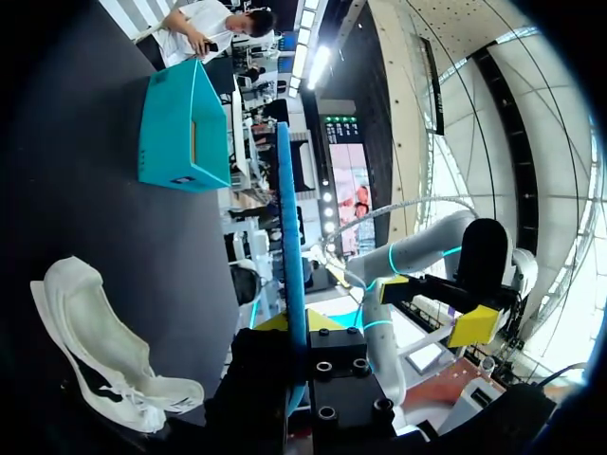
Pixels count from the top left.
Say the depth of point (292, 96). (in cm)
588.9 centimetres

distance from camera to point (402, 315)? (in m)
3.613 metres

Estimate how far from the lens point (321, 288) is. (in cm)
625.0 centimetres

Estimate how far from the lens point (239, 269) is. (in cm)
163.1 centimetres

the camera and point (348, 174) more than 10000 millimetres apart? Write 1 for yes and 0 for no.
0

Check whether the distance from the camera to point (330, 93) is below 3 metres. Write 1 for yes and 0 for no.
0

